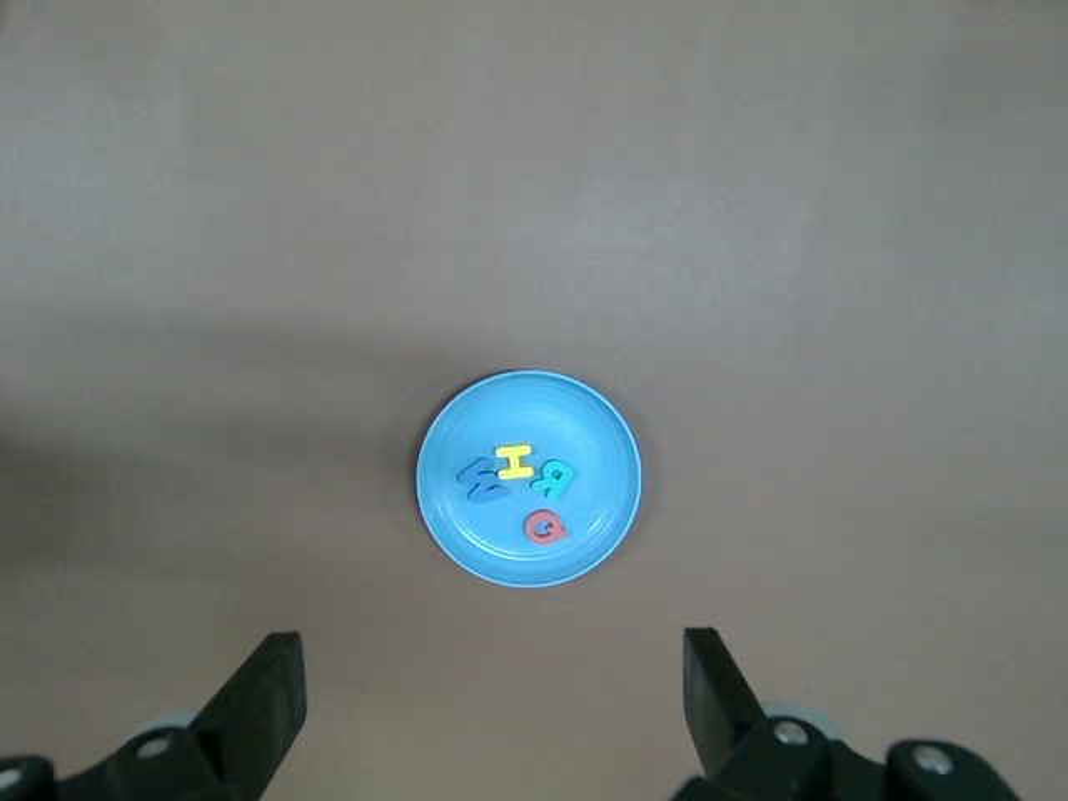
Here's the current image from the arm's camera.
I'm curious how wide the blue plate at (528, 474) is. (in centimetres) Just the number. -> 19.5
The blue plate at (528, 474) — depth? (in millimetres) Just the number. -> 576
